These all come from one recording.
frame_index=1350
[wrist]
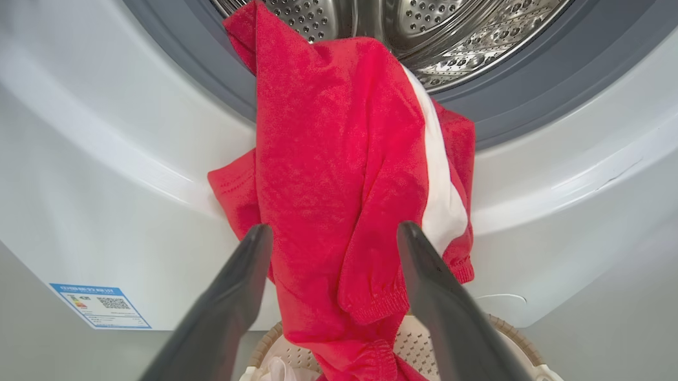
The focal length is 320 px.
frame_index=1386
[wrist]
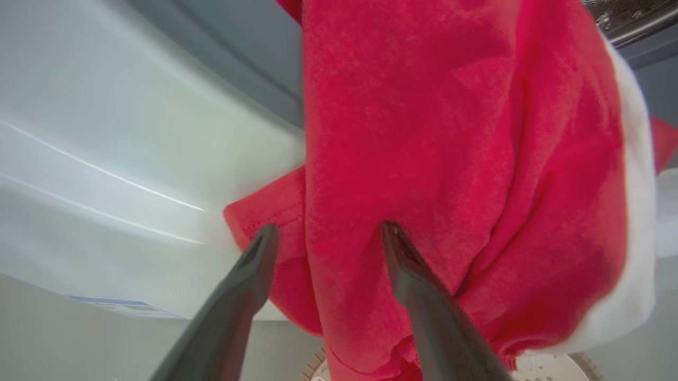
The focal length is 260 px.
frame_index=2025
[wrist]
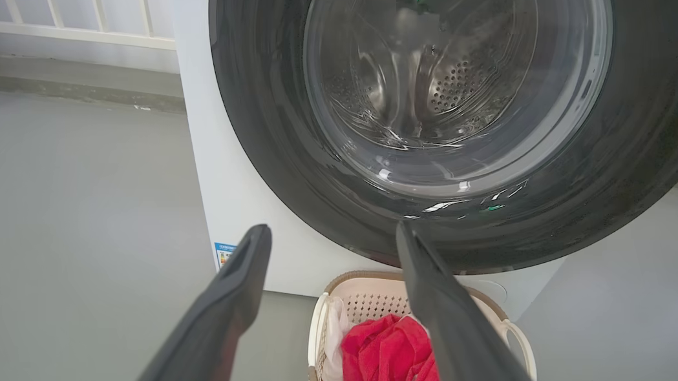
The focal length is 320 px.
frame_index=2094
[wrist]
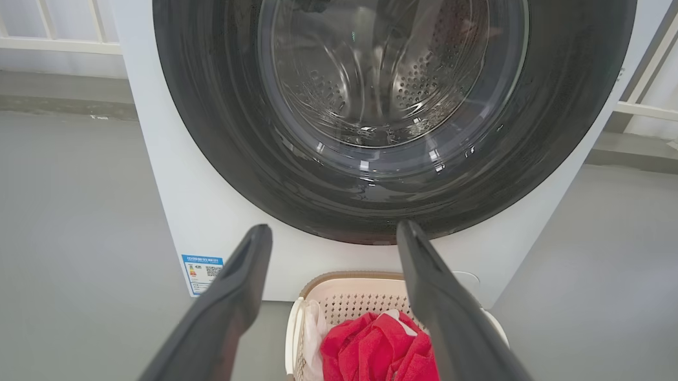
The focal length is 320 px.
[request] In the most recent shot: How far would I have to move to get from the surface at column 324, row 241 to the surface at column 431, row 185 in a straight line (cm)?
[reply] 20.9 cm
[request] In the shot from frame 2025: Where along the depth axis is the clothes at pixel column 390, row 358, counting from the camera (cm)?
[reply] 47.2 cm
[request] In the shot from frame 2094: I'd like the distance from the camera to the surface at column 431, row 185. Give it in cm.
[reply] 46.4 cm
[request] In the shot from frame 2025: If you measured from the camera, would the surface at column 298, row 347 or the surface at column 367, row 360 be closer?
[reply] the surface at column 367, row 360
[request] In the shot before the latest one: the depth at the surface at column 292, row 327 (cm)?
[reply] 59.9 cm
